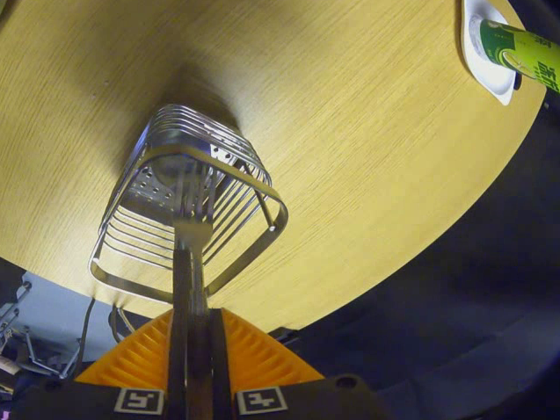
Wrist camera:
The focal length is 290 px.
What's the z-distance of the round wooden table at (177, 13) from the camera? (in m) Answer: 0.137
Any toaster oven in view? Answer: No.
